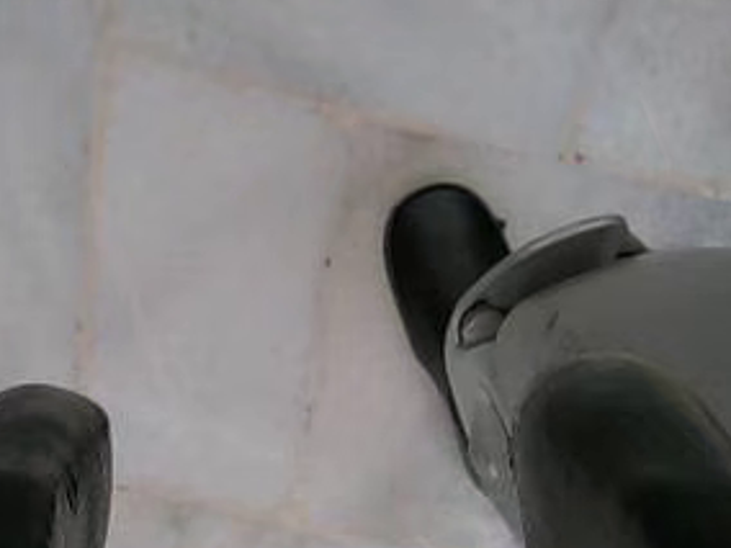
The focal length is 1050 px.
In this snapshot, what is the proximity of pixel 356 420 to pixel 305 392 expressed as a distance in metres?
0.035

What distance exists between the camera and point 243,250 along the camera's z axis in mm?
617

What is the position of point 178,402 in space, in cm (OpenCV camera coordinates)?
(-11.3, 7.8, 62.7)

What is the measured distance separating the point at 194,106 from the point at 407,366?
0.196 meters

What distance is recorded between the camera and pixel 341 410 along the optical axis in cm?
62.7

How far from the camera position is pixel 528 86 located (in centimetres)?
61.7

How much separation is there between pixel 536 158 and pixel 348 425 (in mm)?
189

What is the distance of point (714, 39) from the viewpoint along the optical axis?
620 millimetres

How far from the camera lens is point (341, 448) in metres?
0.630

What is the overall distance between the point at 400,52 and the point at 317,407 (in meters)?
0.210

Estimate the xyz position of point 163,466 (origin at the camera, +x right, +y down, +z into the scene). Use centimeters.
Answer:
(-12.4, 11.9, 63.1)

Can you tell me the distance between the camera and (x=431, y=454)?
631mm

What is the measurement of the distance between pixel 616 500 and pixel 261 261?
544mm

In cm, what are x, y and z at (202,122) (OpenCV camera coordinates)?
(-9.5, -8.7, 61.0)

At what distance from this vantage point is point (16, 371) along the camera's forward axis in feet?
2.046

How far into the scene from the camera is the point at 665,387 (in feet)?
0.317

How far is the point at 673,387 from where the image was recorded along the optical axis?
97mm

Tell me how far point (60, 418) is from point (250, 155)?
0.531 metres
